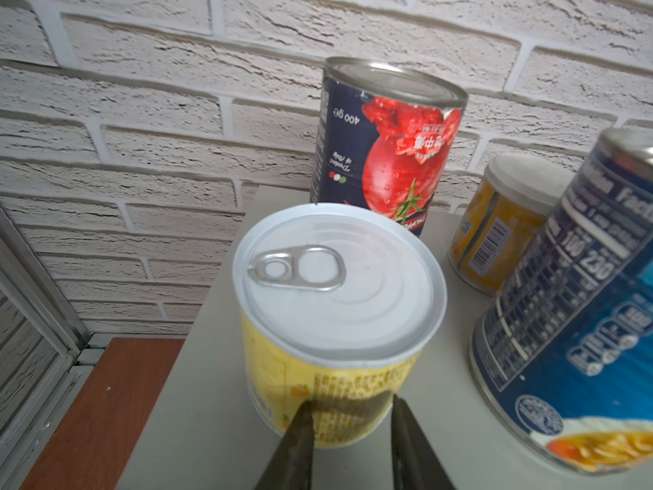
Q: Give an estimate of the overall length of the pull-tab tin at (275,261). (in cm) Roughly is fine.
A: 3 cm
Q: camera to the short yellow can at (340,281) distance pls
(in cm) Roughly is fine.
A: 9 cm
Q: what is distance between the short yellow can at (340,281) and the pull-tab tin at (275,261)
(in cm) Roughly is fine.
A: 2 cm
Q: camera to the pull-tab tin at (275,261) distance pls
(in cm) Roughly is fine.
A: 9 cm
